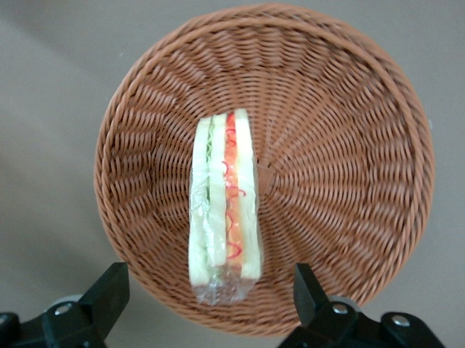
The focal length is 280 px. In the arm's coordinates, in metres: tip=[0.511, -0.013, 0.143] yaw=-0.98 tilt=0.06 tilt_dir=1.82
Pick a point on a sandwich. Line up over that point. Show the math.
Sandwich: pixel (221, 206)
Going straight down, the gripper lands at: (217, 254)
Offset right in the image: about 0.001 m
Offset up in the image: about 0.026 m
Image right, in the arm's axes = (cos(yaw), sin(yaw)) = (cos(-0.98), sin(-0.98)) = (0.557, -0.830)
Image up, in the arm's axes = (-sin(yaw), cos(yaw)) = (0.830, 0.557)
Move = offset right * image right + offset up * image up = 0.001 * (0.557, -0.830) + 0.026 * (0.830, 0.557) = (0.022, 0.014) m
Target = tip + move = (0.511, -0.013) + (0.022, 0.014) = (0.533, 0.001) m
Distance to move = sqrt(0.022^2 + 0.014^2) = 0.026 m
Lined up already (within 0.02 m)? 0.026 >= 0.02, so no
